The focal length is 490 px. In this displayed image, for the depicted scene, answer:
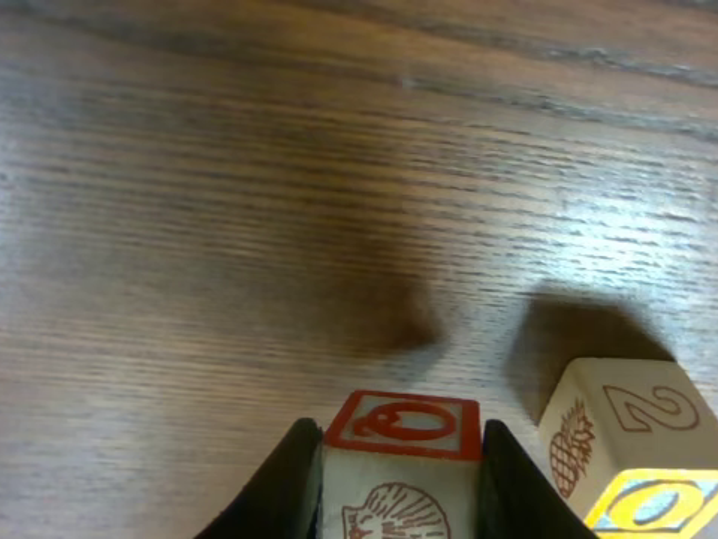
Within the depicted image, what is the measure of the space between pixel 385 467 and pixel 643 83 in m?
0.078

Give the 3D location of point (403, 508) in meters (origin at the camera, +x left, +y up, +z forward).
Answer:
(-0.007, -0.039, 0.080)

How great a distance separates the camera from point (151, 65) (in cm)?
8.0

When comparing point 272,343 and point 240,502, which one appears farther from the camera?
point 272,343

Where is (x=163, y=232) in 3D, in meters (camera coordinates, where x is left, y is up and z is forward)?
(0.038, 0.007, 0.098)

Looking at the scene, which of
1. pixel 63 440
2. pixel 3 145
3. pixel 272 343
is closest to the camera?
pixel 3 145

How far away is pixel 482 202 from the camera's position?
92 millimetres

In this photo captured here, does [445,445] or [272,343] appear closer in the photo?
[445,445]

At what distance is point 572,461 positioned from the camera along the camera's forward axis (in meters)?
0.108

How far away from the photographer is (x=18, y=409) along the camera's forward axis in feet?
0.426

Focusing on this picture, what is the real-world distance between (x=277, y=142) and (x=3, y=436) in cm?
11.5

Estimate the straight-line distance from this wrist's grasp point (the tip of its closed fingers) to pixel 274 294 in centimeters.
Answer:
4.1

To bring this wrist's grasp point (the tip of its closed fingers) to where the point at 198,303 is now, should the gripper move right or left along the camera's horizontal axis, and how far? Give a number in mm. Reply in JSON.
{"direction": "left", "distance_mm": 42}

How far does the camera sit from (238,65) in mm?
79

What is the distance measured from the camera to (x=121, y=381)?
123 mm

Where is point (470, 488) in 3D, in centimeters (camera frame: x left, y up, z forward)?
(-1.8, -3.6, 7.8)

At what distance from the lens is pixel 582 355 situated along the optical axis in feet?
0.379

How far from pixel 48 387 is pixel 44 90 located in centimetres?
7.6

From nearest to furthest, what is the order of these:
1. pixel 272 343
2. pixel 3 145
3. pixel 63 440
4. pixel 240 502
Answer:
pixel 240 502 < pixel 3 145 < pixel 272 343 < pixel 63 440

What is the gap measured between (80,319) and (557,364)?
0.112 metres

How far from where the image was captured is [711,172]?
0.087 m

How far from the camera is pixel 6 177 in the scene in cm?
9.2

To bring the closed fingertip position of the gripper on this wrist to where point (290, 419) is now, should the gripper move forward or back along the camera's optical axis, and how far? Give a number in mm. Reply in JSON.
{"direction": "forward", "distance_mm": 36}

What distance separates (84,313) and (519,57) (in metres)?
0.102

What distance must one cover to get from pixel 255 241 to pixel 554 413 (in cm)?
8.5

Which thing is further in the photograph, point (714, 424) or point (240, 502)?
point (714, 424)

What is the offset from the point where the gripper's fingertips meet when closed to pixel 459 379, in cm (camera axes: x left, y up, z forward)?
(-1.8, 0.7, 2.6)
